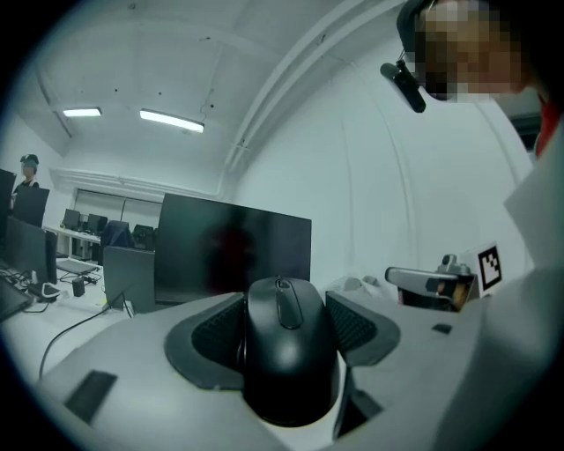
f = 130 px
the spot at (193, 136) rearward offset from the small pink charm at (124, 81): not in this picture
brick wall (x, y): not in frame
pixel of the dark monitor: (233, 250)
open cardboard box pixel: no open cardboard box in this image
